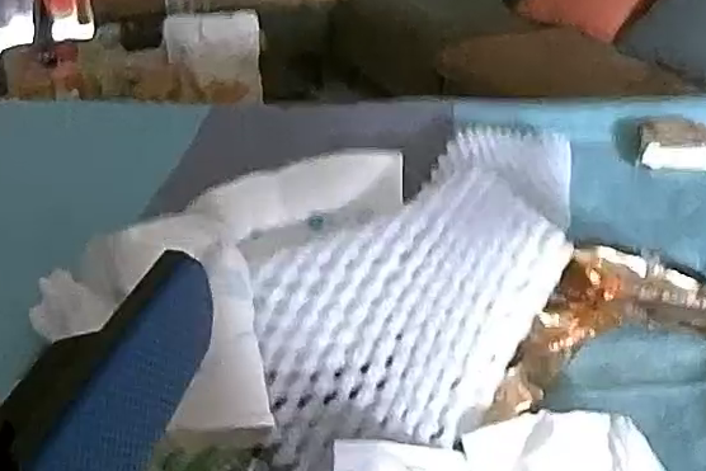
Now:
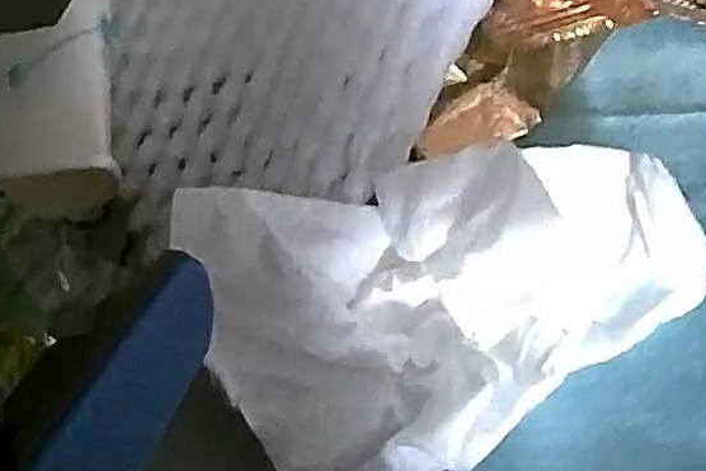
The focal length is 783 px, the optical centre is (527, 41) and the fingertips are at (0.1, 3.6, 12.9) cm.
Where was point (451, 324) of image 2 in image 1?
out of view
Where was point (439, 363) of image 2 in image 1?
out of view
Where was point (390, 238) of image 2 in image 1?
out of view
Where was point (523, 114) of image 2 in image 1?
[531, 391]
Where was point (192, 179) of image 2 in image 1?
[325, 433]
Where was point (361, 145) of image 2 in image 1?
[451, 415]
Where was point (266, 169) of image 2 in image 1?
[381, 428]
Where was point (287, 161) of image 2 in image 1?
[398, 423]
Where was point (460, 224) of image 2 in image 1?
[517, 463]
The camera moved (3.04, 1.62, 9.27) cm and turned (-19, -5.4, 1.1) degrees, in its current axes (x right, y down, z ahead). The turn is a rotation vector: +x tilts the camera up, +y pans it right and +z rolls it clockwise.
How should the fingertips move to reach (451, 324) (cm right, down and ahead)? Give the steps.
In image 1: out of view, so can't triangulate
Depth by eye ≈ 12.9 cm
Right of the camera ≈ -1.3 cm
Down from the camera ≈ 4.9 cm
Offset = (right, down, depth) − fingertips = (-1.3, 4.9, 12.9) − (0.1, 3.6, 12.9) = (-1.4, 1.3, 0.0) cm
If I closed now, would that point be between the fingertips? maybe
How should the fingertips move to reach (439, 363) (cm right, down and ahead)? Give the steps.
In image 1: out of view, so can't triangulate
Depth by eye ≈ 12.5 cm
Right of the camera ≈ -1.5 cm
Down from the camera ≈ 5.5 cm
Offset = (right, down, depth) − fingertips = (-1.5, 5.5, 12.5) − (0.1, 3.6, 12.9) = (-1.6, 1.9, -0.4) cm
If I closed now, would that point be between the fingertips? maybe
